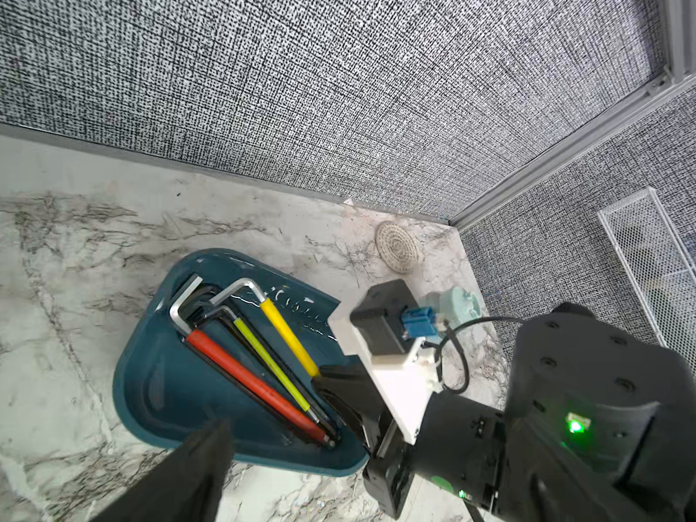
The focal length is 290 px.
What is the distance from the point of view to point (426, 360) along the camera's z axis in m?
0.161

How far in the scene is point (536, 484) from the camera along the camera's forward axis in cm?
7.9

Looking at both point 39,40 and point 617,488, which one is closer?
point 617,488

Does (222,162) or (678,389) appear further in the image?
(222,162)

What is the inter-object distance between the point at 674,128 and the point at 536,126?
0.228 metres

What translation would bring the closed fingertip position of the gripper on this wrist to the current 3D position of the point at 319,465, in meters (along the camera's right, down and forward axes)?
(-0.031, 0.125, 0.174)

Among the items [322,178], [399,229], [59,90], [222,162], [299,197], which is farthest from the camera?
[399,229]

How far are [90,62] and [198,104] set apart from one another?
89 millimetres

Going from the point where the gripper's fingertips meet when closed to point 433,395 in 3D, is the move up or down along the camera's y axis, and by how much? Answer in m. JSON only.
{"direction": "down", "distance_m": 0.028}

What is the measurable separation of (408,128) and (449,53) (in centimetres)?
11.0

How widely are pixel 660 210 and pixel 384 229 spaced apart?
47.1 cm

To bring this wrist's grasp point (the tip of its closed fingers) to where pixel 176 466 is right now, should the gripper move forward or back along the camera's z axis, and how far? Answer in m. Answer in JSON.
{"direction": "back", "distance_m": 0.021}

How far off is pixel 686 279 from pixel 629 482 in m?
0.556

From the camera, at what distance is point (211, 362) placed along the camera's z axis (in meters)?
0.298

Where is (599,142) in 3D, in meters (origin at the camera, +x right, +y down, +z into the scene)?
(0.511, -0.225, 0.565)

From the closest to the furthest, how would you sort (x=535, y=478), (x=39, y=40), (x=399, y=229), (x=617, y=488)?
1. (x=535, y=478)
2. (x=617, y=488)
3. (x=39, y=40)
4. (x=399, y=229)

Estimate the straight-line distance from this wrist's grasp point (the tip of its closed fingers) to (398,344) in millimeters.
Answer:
62

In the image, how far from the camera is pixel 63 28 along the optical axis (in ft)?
0.857

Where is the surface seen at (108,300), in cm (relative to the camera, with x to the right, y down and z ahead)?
(-21.7, 3.4, 27.8)

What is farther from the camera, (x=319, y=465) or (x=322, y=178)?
(x=322, y=178)

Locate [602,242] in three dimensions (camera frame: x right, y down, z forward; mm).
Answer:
(510, -34, 554)

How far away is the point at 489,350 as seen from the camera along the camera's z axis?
618mm

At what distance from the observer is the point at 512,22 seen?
354mm

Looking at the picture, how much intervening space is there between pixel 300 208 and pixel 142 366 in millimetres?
276

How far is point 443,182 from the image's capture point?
0.621 meters

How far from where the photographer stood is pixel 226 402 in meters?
0.297

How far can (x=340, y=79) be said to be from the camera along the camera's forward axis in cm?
36.1
